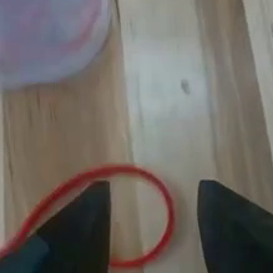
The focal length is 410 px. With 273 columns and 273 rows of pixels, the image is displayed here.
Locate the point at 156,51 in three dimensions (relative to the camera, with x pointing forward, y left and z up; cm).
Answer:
(14.1, -0.7, 3.0)

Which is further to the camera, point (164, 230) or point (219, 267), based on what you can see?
point (164, 230)

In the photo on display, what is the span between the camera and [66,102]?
138 millimetres

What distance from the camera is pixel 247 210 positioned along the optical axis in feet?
0.284

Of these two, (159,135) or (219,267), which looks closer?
(219,267)

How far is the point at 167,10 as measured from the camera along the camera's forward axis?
0.144 meters

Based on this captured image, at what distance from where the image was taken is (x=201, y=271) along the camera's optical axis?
123mm

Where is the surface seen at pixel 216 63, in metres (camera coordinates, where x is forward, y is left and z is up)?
(0.138, -0.027, 0.025)

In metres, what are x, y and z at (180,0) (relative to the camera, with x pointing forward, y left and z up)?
(0.144, -0.016, 0.049)

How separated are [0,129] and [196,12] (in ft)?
0.262

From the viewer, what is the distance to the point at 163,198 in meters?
0.129

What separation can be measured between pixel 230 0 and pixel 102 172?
0.075 metres

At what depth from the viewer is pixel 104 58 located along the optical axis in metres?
0.141

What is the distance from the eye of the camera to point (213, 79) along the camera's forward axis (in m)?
0.137

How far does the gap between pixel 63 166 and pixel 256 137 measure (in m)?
0.063

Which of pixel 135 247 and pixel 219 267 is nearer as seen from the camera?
pixel 219 267

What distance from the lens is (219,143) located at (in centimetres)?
13.2

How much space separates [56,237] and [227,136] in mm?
77

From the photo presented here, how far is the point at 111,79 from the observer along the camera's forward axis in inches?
5.48
